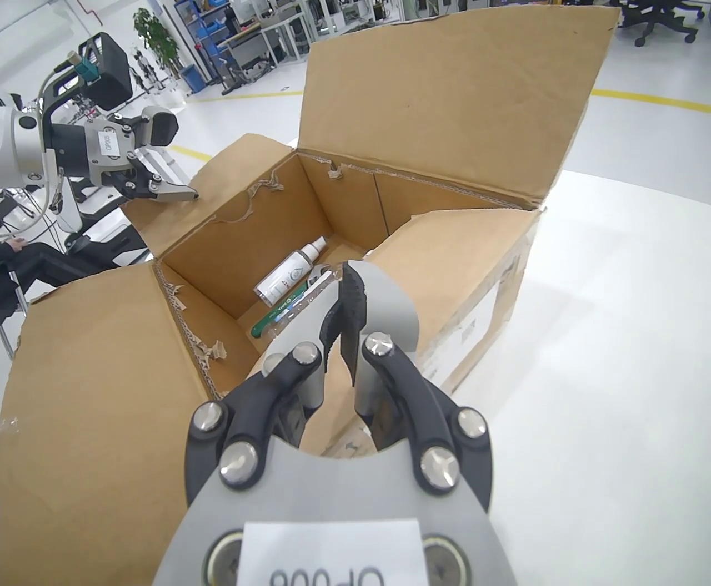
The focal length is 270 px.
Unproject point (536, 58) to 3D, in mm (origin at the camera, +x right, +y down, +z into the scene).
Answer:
(122, -143, 155)

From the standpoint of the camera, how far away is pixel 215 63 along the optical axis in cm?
398.4

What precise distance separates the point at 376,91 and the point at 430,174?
10.1 centimetres

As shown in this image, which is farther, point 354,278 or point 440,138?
point 440,138

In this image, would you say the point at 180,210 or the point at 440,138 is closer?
the point at 440,138

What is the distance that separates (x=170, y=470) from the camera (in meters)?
0.135

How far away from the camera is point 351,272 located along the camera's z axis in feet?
0.376

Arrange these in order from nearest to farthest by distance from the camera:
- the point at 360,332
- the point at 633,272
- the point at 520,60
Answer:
the point at 360,332, the point at 520,60, the point at 633,272

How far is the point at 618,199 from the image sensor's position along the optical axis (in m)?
0.320

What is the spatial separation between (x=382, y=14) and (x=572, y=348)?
5.459 m

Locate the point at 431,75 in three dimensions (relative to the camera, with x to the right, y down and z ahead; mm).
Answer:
(68, -165, 204)

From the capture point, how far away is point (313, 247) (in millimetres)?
419

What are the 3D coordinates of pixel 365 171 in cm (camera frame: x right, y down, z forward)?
(1.9, -11.4, 27.2)

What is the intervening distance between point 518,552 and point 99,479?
0.289m

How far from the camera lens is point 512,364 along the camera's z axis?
25.9 centimetres

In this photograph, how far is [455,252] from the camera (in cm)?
17.9

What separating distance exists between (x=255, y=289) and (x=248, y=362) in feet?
0.477

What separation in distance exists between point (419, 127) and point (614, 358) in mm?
280

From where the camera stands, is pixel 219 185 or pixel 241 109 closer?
pixel 219 185

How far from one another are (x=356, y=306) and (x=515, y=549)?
0.815ft

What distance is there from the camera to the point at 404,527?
4.7 centimetres

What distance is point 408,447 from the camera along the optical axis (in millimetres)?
61

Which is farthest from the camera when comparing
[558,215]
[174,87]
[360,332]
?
[174,87]
